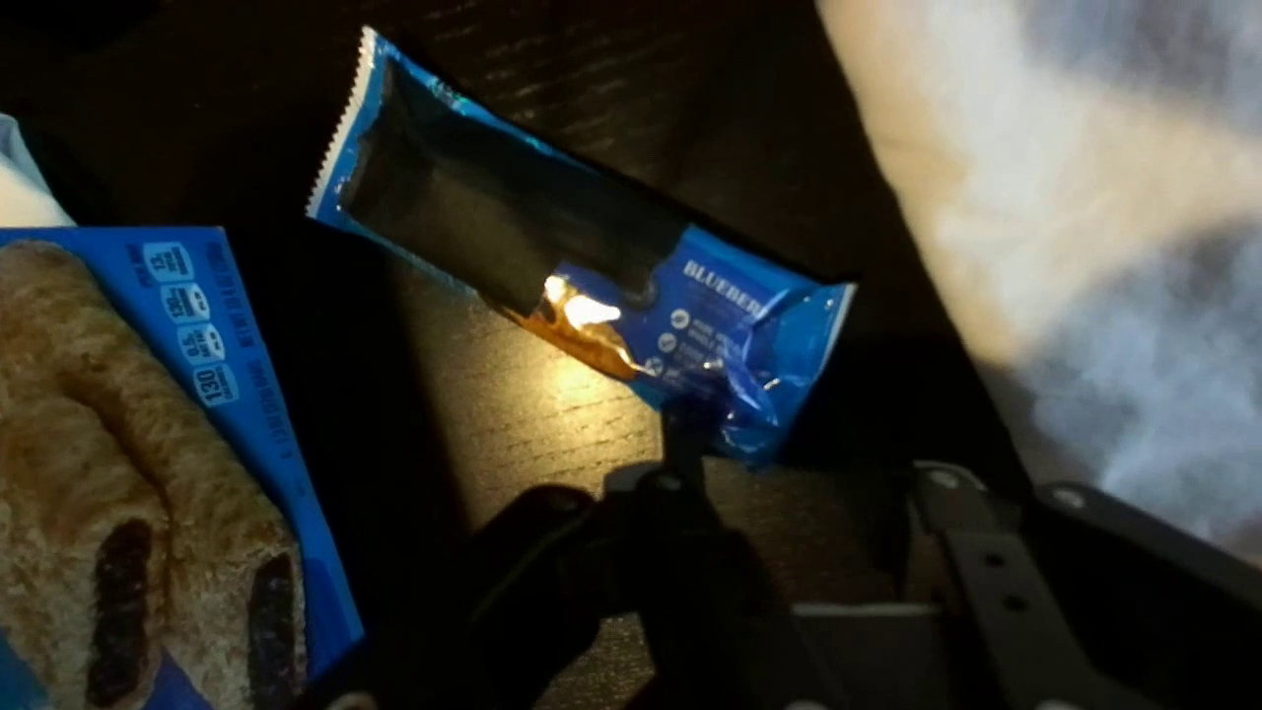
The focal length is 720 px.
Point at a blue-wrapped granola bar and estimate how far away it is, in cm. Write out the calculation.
Pixel: (583, 247)
Edges: (526, 328), (607, 173)
Apparent size = sqrt((607 - 526)^2 + (328 - 173)^2) = 175 px
Physical size ≈ 4.2 cm
Depth = focal length * physical size / apparent size = 720 * 4.2 / 175 = 17.3 cm
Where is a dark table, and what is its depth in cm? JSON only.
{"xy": [522, 424], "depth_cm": 19.9}
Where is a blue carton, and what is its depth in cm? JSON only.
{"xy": [148, 464], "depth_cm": 17.0}
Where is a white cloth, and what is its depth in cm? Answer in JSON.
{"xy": [1066, 218], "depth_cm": 14.3}
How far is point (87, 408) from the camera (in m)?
0.161
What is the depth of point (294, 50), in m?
0.194
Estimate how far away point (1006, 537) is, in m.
0.103
